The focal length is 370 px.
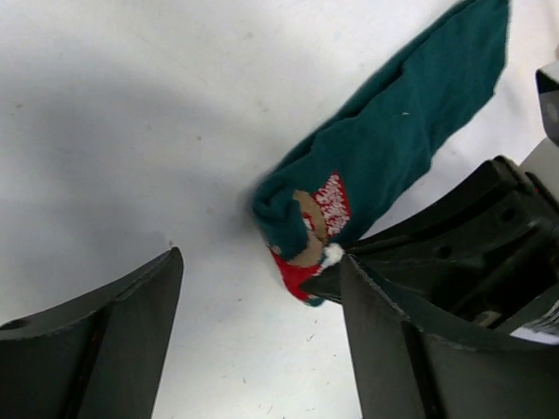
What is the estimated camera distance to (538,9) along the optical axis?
0.29 meters

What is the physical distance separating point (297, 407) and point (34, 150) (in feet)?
0.90

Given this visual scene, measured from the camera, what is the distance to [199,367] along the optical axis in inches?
8.41

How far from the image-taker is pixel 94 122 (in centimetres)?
13.3

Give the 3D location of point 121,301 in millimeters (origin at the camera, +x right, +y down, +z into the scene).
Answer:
(-40, 23, 91)

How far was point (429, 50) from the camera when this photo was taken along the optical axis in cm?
22.6

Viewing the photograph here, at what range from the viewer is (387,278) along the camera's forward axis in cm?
19.6

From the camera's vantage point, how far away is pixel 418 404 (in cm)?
6.7

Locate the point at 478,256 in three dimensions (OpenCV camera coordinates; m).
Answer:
(0.095, 0.022, 0.174)

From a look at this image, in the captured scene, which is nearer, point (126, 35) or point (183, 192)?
point (126, 35)

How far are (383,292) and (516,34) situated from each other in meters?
0.29

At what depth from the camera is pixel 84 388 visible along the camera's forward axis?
7.3cm

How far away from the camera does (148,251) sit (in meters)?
0.17

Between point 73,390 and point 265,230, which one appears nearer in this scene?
point 73,390

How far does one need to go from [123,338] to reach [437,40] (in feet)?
0.78

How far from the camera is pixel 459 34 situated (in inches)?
9.28

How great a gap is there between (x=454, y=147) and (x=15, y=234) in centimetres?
29.6

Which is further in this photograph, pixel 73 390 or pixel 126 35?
pixel 126 35

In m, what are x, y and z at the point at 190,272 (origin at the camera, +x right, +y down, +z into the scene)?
(-0.045, 0.032, 0.185)

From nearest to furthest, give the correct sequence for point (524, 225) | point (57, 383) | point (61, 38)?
point (57, 383)
point (61, 38)
point (524, 225)

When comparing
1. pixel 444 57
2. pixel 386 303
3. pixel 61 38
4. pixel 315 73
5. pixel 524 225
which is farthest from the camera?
pixel 444 57

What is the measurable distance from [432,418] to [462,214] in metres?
0.14

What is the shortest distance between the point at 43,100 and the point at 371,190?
0.589 ft
